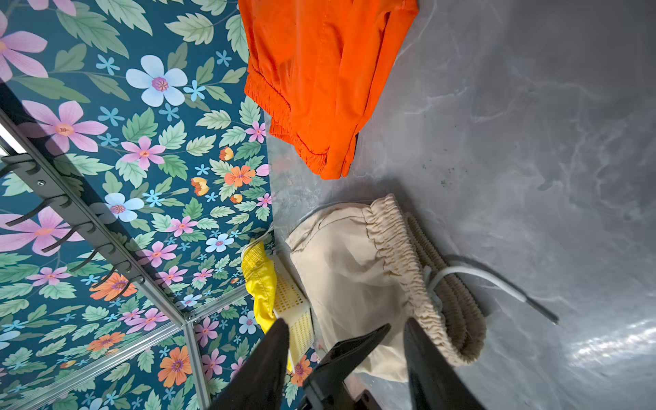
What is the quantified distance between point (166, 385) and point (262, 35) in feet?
3.579

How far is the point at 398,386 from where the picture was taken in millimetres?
390

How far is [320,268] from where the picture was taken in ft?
1.052

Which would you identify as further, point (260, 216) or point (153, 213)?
point (260, 216)

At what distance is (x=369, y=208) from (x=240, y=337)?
984 millimetres

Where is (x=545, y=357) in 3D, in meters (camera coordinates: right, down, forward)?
(0.152, 0.113, 0.173)

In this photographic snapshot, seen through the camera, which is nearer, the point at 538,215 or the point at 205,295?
the point at 538,215

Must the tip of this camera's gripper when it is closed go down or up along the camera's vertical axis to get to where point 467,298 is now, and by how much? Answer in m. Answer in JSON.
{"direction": "down", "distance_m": 0.034}

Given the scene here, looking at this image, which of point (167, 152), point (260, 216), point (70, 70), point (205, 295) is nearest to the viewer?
point (70, 70)

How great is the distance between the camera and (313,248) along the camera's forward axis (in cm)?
32.6

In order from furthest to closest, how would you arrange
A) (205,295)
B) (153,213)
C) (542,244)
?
(205,295)
(153,213)
(542,244)

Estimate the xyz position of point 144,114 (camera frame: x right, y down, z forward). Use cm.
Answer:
(-38.6, -15.3, 44.2)

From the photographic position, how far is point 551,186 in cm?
13.9

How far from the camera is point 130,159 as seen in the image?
18.89 inches

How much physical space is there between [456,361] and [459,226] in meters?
0.100

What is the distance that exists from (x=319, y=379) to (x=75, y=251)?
0.673m

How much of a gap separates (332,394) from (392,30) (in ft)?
0.970

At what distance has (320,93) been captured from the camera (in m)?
0.247

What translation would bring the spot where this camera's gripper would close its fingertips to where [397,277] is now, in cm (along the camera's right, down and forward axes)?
(5.2, 2.0, 12.3)

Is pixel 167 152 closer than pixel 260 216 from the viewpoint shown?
Yes

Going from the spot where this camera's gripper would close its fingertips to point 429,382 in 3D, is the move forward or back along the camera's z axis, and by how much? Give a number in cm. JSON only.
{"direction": "back", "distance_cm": 2.9}

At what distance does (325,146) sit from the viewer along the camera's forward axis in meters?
0.296

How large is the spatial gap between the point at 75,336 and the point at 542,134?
3.667 feet

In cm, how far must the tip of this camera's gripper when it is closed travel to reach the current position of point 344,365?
13.9

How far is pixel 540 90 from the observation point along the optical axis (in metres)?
0.129

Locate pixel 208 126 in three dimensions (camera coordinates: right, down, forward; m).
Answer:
(-0.308, -0.154, 0.524)

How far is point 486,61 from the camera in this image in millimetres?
146
